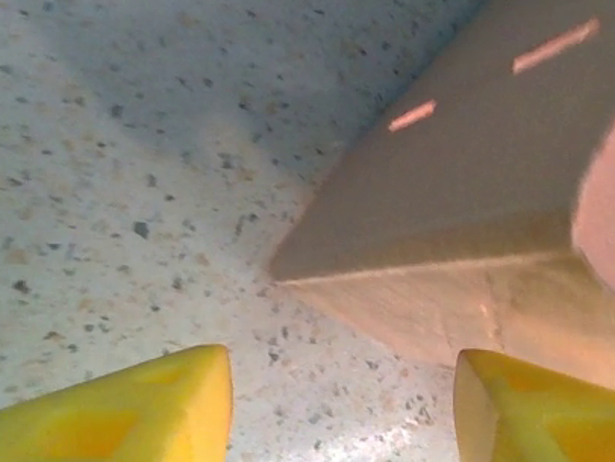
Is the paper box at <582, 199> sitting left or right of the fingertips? right
